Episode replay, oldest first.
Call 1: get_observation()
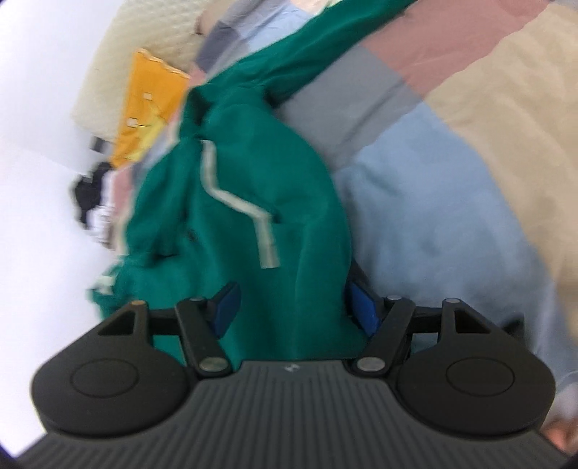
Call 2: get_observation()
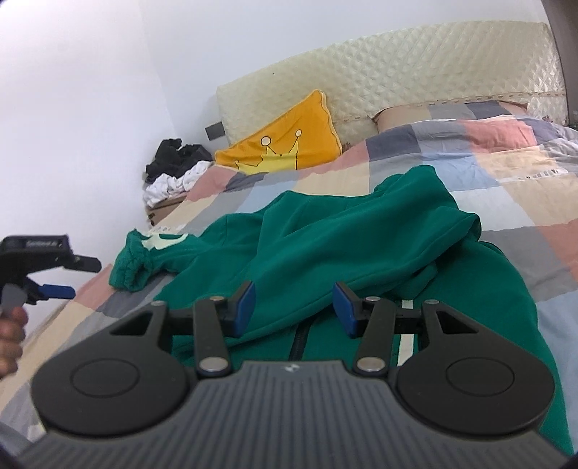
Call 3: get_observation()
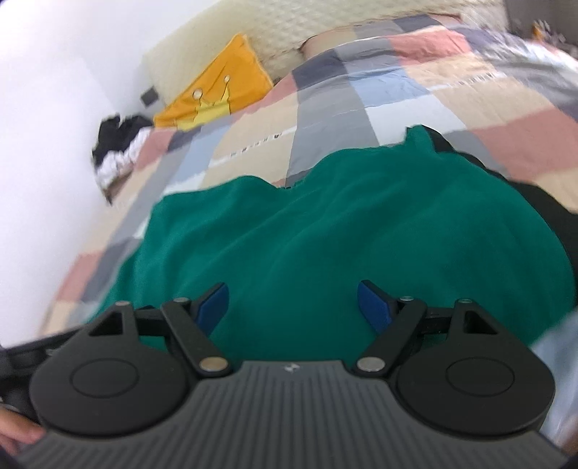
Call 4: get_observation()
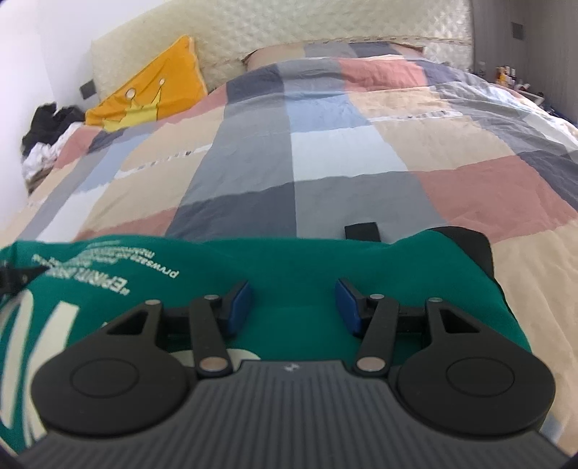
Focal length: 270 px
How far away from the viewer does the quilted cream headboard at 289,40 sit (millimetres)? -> Around 860 millimeters
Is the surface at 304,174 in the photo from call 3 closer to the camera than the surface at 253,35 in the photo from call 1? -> Yes
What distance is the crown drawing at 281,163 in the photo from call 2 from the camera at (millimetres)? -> Around 1048 millimeters
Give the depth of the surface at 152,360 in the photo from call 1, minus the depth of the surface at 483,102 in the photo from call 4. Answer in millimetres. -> -456 millimeters
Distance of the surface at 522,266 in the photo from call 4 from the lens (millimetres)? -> Around 181 millimeters
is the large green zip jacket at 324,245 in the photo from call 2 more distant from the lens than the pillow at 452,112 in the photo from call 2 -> No
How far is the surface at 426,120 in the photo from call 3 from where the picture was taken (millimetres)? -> Around 415 millimeters
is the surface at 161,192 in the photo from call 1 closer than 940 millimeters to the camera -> Yes
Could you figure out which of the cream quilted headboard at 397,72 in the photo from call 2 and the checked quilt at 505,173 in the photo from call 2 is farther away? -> The cream quilted headboard
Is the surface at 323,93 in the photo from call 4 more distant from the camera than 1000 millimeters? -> No
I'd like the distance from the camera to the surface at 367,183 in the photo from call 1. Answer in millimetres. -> Around 211 millimeters
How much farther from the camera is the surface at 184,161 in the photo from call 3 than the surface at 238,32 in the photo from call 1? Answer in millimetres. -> 183 millimeters
